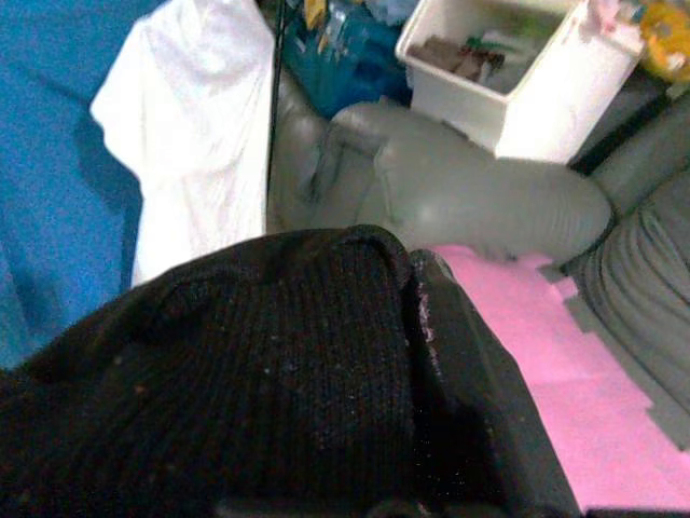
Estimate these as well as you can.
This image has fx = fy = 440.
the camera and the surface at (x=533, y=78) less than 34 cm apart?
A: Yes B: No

B: No

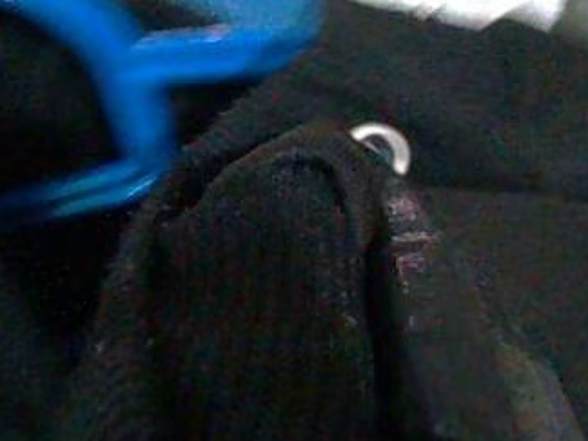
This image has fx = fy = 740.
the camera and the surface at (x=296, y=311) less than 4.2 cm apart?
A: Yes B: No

B: No

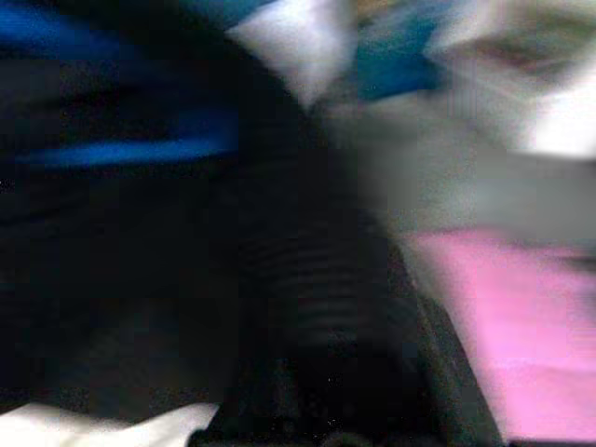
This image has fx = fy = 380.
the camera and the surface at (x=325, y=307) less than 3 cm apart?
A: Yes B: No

B: No

